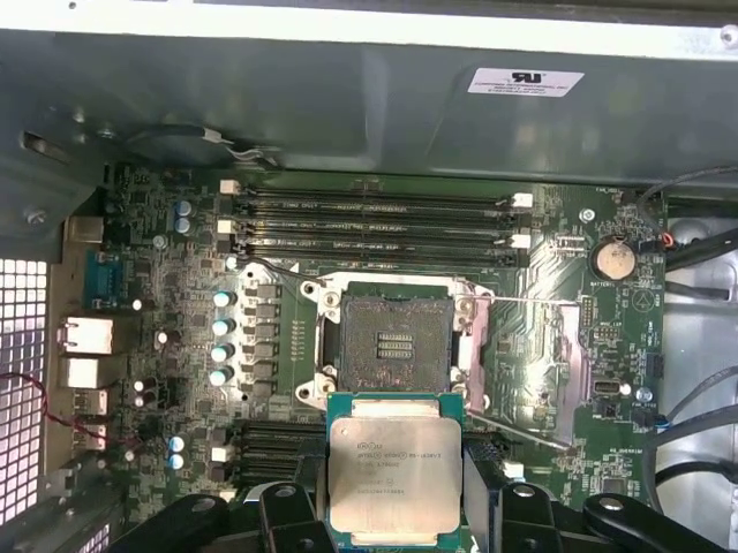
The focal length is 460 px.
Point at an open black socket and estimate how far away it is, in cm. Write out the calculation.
Location: (394, 343)
Edges: (339, 342), (451, 345)
Size in the image = √((451 - 339)² + (345 - 342)²) = 112 px
Actual size ≈ 5.9 cm
Depth = focal length × actual size / size in the image = 460 × 5.9 / 112 = 24.2 cm
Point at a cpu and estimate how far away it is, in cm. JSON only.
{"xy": [394, 467], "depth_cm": 14.4}
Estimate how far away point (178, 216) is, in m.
0.25
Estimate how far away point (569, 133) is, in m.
0.17
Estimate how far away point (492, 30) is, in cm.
9.5
